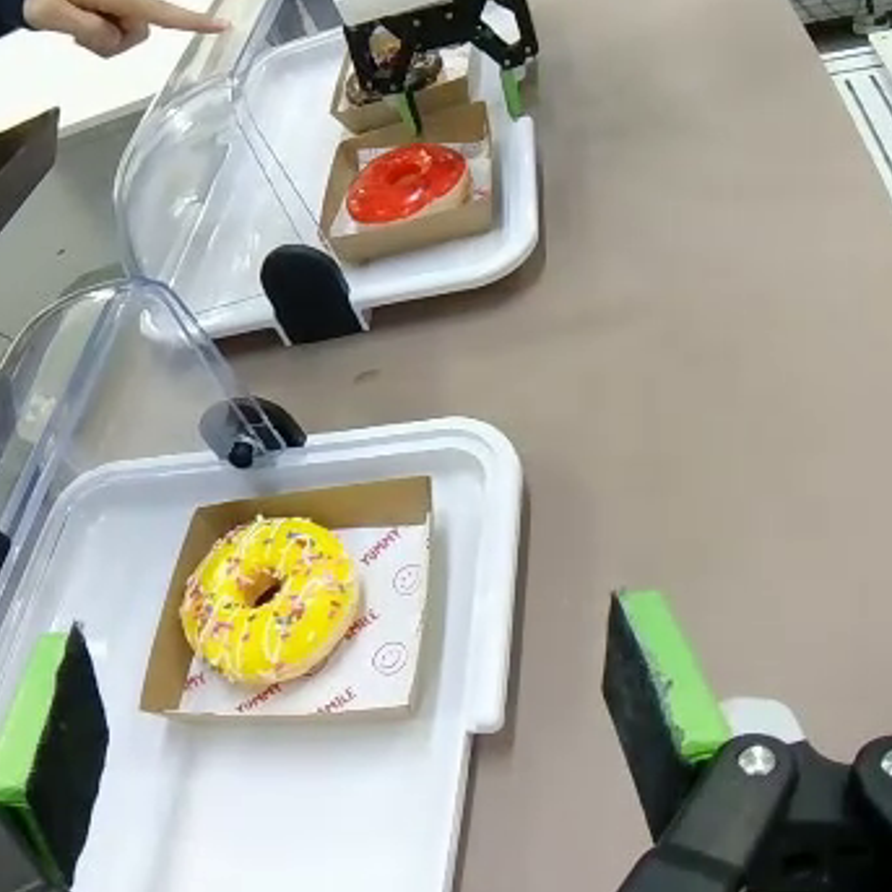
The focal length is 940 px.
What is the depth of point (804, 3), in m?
2.168
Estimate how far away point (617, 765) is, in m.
0.364
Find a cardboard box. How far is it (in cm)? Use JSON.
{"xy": [383, 518], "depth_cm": 49.2}
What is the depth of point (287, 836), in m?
0.390
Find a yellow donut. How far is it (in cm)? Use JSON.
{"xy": [266, 615], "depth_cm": 45.2}
